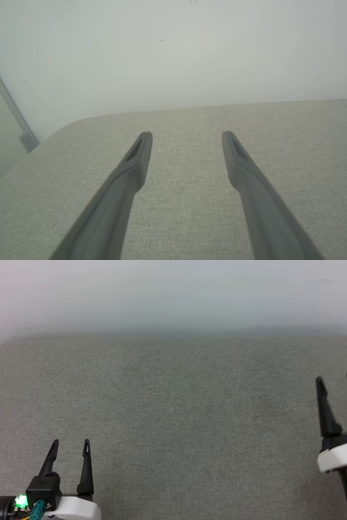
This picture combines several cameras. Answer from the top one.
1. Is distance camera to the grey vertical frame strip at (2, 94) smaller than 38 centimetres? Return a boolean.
false
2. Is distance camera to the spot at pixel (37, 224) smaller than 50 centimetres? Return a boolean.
true
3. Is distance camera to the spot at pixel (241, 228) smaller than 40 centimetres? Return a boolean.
true
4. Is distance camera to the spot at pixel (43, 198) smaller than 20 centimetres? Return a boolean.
false
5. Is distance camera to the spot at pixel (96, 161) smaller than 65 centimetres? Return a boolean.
true
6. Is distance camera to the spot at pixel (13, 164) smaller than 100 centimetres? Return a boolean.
true
